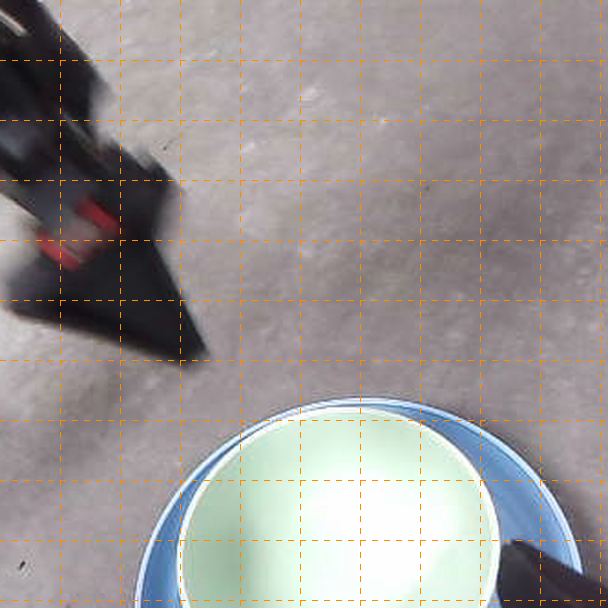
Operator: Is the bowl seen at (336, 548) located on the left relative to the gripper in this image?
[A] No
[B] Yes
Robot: A
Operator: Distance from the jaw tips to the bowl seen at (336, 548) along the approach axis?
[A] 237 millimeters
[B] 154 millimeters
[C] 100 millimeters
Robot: A
